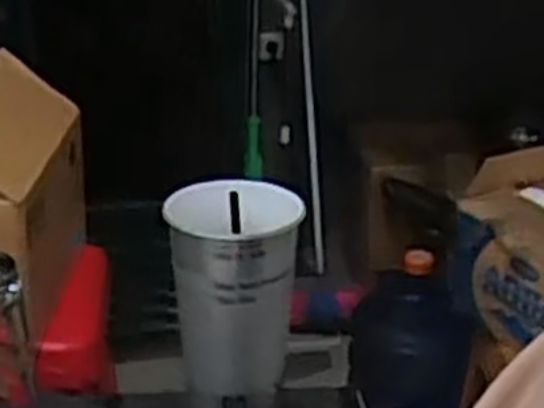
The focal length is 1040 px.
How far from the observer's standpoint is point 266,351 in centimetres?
66.6

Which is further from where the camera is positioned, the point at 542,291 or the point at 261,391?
the point at 542,291

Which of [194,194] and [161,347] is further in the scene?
[161,347]

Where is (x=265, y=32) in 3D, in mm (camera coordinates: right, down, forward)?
(-19, -486, 2948)

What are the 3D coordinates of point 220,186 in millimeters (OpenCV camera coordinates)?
(-34, -11, 686)

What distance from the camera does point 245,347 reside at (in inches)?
25.81

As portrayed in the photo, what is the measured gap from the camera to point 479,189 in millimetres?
1950

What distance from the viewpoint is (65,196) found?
1456 millimetres

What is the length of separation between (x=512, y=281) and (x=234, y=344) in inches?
49.25

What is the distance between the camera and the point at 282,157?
2.927 metres

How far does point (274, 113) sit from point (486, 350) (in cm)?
101.5

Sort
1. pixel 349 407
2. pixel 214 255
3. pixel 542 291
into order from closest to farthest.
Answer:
pixel 214 255, pixel 349 407, pixel 542 291

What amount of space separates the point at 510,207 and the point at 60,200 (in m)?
0.913

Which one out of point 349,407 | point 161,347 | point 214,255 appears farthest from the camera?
point 161,347

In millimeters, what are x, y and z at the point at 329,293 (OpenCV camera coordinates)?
(159, 249, 2922)

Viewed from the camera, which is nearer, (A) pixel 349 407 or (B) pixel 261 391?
(B) pixel 261 391

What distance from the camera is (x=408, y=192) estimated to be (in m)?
2.974

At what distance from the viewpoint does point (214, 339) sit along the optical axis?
2.175ft

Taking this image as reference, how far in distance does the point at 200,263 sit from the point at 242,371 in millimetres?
80

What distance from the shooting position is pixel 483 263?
5.953 feet

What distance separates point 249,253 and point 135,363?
6.536ft

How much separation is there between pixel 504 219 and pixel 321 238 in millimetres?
941

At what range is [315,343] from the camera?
2771 millimetres
